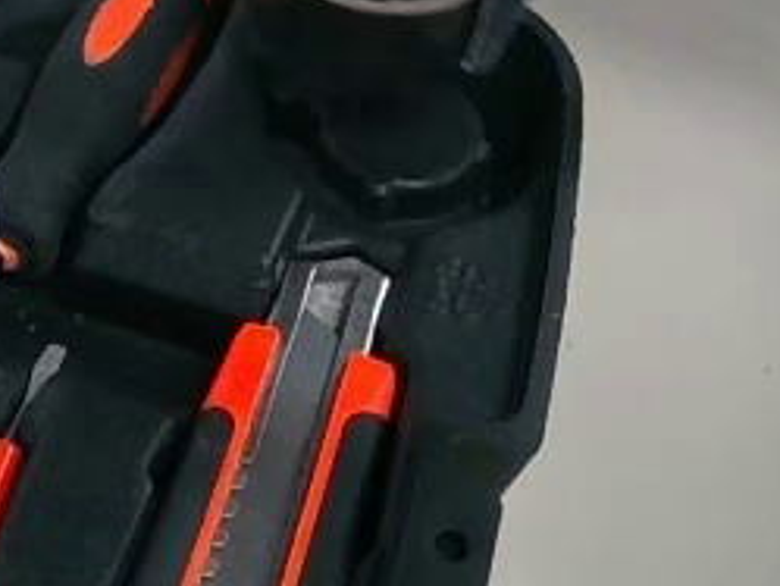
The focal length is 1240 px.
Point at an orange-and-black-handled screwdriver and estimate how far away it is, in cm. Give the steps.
Pixel: (117, 61)
Endpoints: (40, 73), (137, 138)
Span in pixels = √((137 - 40)² + (138 - 73)²) = 117 px
Actual span ≈ 2.3 cm
Distance = focal length × actual span / span in pixels = 1240 × 2.3 / 117 = 24.4 cm
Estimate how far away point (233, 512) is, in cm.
18.6
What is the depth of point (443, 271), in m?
0.218
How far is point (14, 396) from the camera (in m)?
0.196
